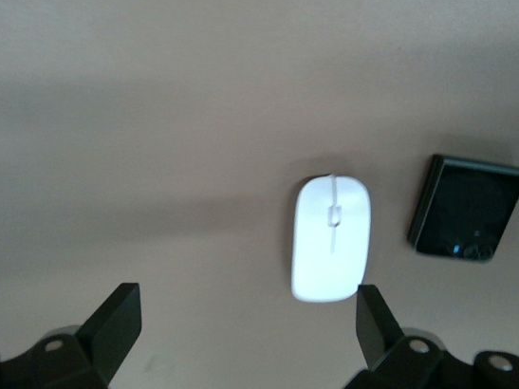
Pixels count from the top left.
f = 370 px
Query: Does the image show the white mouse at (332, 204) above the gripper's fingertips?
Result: yes
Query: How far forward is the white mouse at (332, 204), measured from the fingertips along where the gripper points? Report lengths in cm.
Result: about 11.0 cm
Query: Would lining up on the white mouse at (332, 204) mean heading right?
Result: yes
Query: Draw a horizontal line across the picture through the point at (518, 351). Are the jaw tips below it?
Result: no
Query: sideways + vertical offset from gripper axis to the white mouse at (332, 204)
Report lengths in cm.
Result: 5.5 cm to the right and 2.4 cm up
